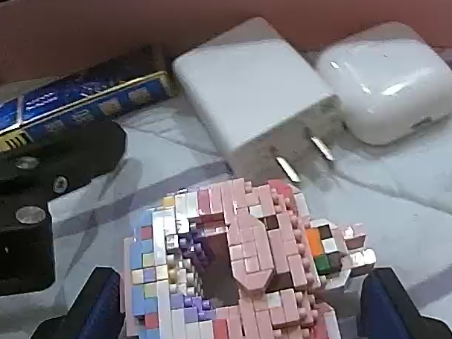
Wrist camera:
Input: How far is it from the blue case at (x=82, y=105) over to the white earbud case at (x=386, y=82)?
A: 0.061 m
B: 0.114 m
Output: B
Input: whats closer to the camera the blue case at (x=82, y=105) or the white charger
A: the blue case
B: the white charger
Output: B
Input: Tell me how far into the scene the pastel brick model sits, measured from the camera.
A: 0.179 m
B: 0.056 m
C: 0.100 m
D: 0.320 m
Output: C
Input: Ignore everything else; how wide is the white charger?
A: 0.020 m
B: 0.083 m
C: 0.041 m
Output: C
